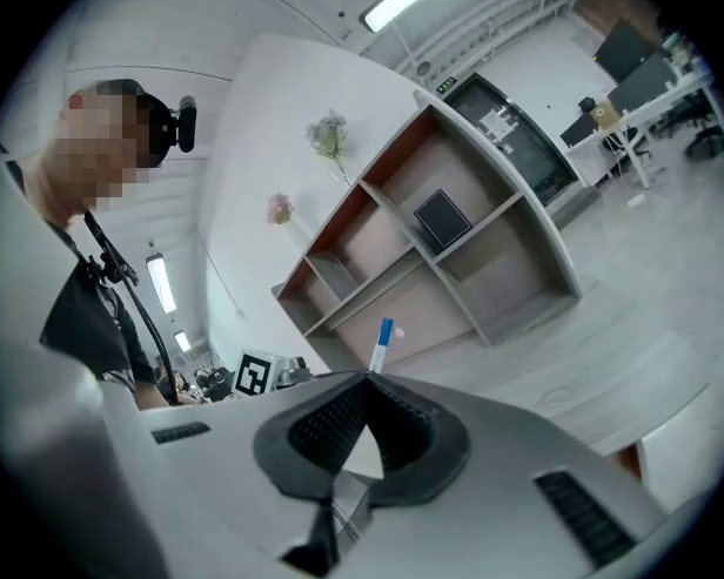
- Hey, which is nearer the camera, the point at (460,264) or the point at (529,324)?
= point at (529,324)
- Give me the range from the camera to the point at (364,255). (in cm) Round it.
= 61
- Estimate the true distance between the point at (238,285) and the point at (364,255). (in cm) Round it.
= 132
